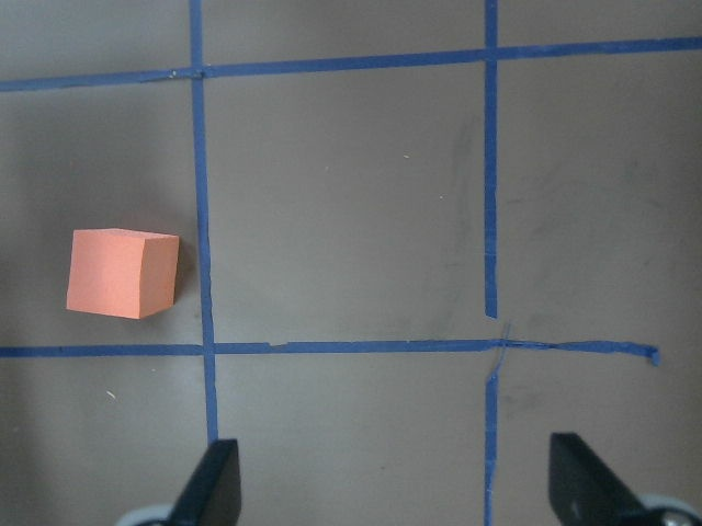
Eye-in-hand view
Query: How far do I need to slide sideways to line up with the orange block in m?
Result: Roughly 0.187 m left.
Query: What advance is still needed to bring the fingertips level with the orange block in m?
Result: Around 0.224 m forward.
